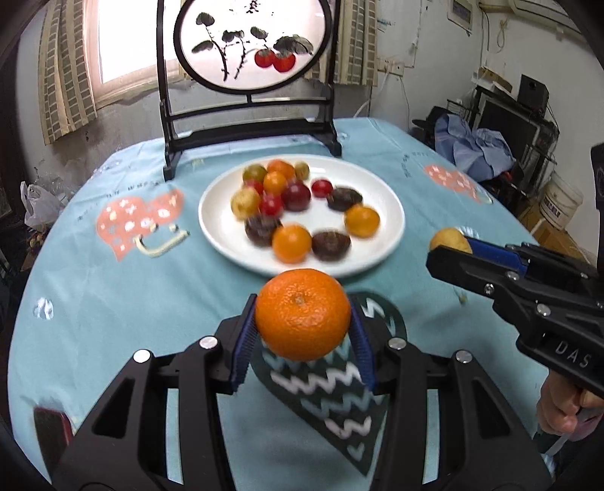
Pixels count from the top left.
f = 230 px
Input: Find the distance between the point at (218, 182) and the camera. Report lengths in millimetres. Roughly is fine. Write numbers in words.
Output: Three hundred four millimetres.
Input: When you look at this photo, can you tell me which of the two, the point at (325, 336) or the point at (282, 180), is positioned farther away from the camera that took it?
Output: The point at (282, 180).
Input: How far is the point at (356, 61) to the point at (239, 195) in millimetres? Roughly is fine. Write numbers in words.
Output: Nine hundred sixteen millimetres.
